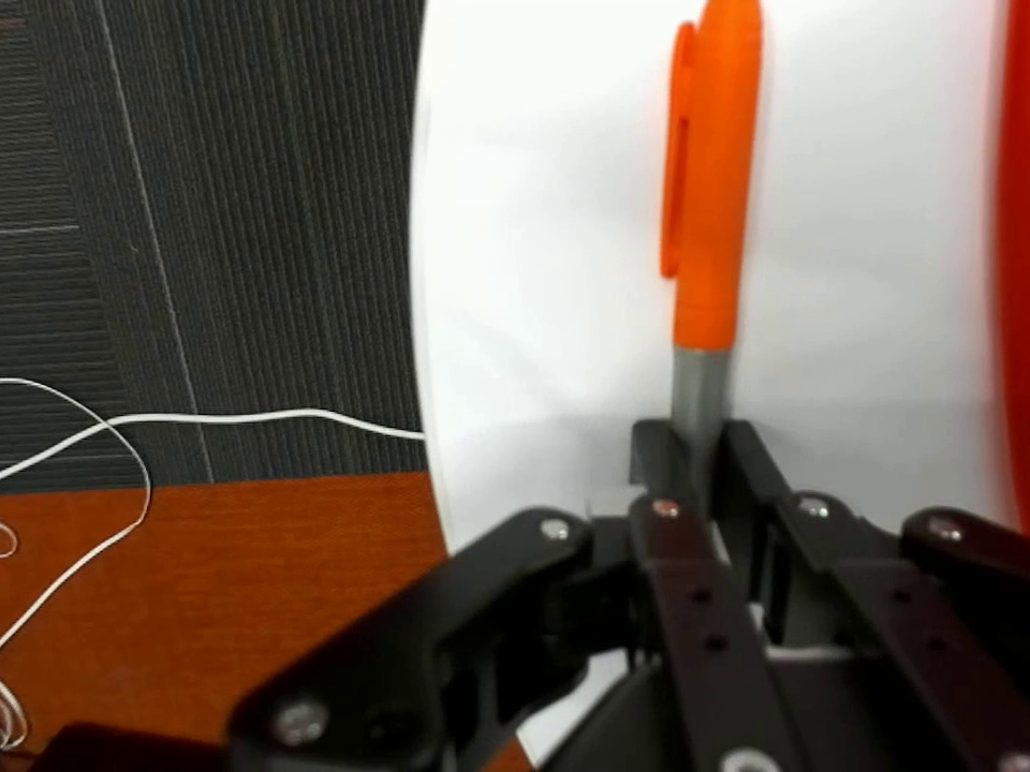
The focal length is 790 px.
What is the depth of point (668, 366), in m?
0.172
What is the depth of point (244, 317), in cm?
91.8
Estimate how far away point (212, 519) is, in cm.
102.3
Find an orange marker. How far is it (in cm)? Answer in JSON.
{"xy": [716, 62], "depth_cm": 14.2}
